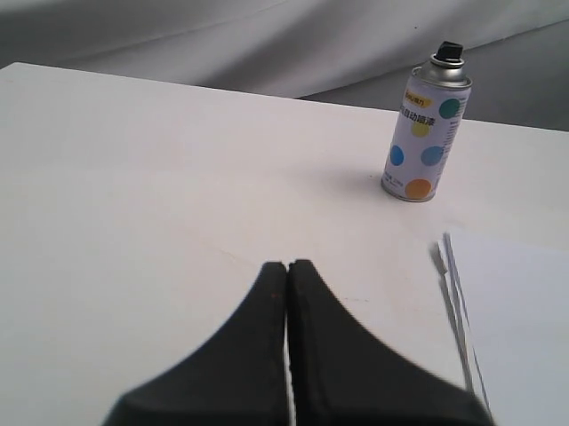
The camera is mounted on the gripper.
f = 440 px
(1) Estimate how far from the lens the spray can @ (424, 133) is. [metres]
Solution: 0.431
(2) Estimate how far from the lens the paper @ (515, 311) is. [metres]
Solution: 0.349
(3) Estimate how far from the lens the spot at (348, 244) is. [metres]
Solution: 0.405
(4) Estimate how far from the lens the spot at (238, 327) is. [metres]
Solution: 0.084
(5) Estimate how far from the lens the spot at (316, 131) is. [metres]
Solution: 0.600
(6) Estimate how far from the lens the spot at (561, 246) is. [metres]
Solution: 0.433
